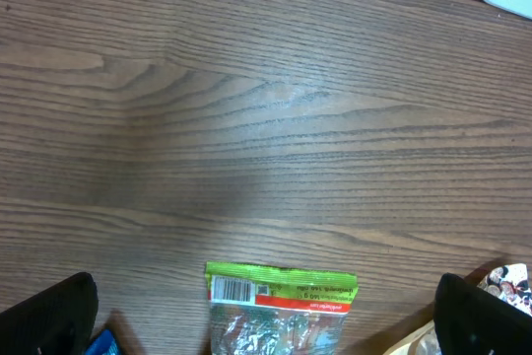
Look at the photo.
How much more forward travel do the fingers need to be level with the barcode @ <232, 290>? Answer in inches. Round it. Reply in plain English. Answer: Counting only the direction the gripper points, the barcode @ <232, 290> is ahead of the jaw tips by 5 in.
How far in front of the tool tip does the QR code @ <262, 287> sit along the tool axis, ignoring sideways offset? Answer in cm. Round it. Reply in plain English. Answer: Projected onto the approach axis, the distance from the fingertips to the QR code @ <262, 287> comes to 14 cm.
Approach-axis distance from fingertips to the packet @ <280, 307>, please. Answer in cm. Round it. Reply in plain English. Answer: Measured along the approach axis, the fingertips are short of the packet @ <280, 307> by 13 cm.
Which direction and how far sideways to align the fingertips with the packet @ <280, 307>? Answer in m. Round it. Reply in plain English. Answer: Relative to the jaws, the side-to-side position of the packet @ <280, 307> is 0.02 m to the right.
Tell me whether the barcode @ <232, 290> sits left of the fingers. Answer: yes
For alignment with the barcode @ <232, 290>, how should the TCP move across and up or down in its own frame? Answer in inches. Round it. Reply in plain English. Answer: To center the barcode @ <232, 290> on the tool axis, the gripper moves 1 in to the left and 5 in down.
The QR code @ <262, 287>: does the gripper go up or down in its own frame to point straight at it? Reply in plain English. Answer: In the end effector's frame, pointing straight at the QR code @ <262, 287> requires the gripper to move down.
